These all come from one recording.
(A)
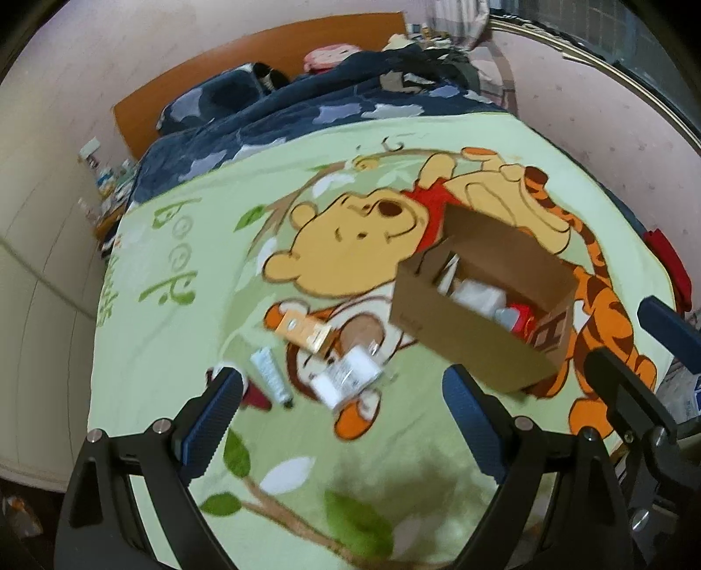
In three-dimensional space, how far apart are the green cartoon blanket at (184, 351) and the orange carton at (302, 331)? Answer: About 265 mm
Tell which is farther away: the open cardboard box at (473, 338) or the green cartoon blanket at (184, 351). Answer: The green cartoon blanket
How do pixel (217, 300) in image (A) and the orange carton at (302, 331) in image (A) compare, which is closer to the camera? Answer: The orange carton at (302, 331) in image (A)
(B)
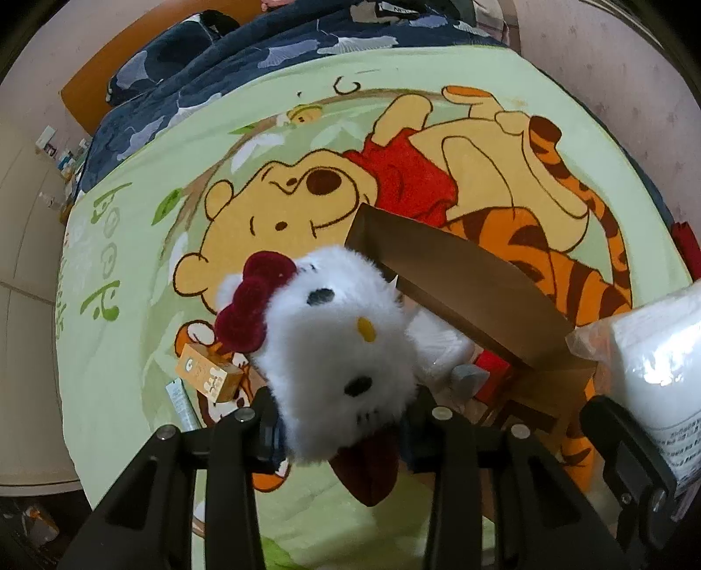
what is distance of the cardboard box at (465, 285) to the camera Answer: About 208 mm
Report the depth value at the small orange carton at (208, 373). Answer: About 299 mm
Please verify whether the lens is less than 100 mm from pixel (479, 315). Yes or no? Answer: No
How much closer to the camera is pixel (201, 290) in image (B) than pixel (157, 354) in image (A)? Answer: 84 mm
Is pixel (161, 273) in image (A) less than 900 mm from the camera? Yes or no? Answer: Yes
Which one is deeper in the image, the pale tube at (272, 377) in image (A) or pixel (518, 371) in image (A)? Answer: The pale tube at (272, 377) in image (A)
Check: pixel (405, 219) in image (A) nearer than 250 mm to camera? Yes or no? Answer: No
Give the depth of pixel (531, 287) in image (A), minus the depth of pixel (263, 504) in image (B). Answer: 62 mm
